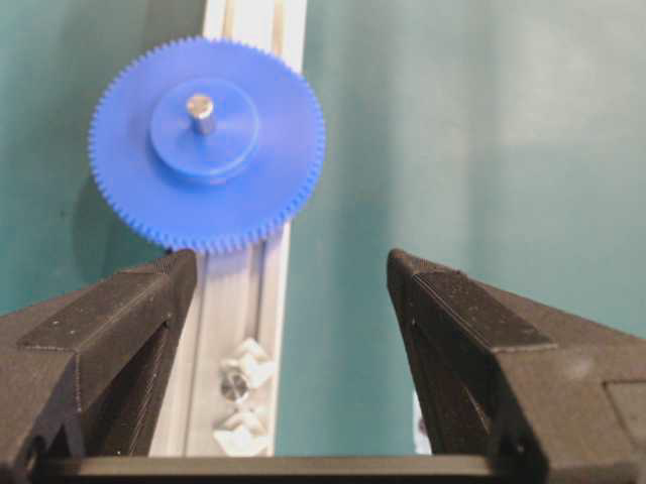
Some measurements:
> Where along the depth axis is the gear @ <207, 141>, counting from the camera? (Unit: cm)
Its depth is about 29.9 cm.
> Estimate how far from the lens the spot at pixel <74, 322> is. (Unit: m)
I'd estimate 0.100 m.
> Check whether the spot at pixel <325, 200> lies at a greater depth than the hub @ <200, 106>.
Yes
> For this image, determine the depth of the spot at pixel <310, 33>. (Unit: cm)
It's 38.3 cm away.
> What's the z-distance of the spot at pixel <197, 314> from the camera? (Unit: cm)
I'd estimate 31.1 cm.
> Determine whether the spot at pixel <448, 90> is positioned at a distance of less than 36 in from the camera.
Yes
